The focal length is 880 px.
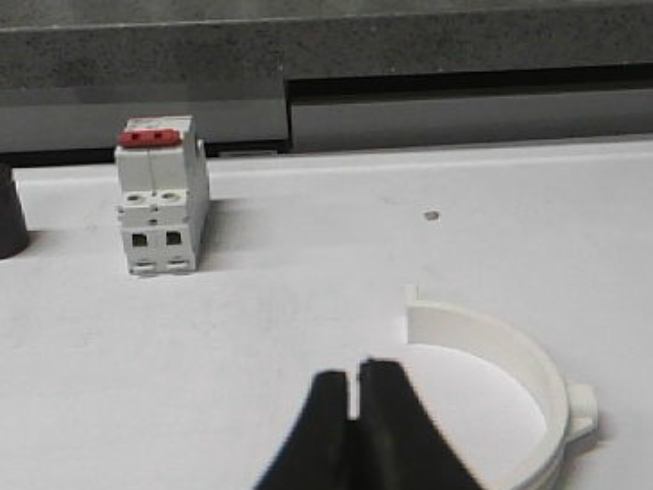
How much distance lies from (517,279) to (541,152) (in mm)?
150

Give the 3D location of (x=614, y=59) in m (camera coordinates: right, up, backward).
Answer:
(0.178, 0.114, -0.536)

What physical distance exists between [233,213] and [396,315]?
13.9 cm

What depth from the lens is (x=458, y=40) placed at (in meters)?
0.529

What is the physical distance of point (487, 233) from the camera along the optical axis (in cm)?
48.8

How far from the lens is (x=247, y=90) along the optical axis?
0.563 meters

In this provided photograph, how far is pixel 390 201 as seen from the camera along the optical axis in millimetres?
525

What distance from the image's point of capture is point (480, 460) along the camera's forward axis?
0.346 meters

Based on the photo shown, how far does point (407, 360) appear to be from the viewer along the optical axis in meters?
0.400

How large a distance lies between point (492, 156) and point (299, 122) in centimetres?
12.9

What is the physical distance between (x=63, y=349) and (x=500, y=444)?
0.678 feet

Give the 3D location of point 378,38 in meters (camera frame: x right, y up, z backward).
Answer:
(0.031, 0.126, -0.528)

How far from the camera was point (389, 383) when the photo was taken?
0.108 m

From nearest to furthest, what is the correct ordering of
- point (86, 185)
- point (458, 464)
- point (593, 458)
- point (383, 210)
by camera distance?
point (458, 464) → point (593, 458) → point (383, 210) → point (86, 185)

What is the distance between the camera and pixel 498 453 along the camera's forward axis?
0.349 meters

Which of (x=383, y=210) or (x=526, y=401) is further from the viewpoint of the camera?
(x=383, y=210)

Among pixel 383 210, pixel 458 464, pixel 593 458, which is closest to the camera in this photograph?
pixel 458 464

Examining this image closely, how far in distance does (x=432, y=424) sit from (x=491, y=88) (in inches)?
19.89

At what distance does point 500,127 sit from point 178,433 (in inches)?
12.50

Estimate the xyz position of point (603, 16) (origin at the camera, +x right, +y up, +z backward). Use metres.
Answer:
(0.167, 0.137, -0.520)

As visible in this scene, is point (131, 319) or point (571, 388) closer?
point (571, 388)

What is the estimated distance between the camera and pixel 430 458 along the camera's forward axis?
3.51 inches

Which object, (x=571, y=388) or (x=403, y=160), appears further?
(x=403, y=160)
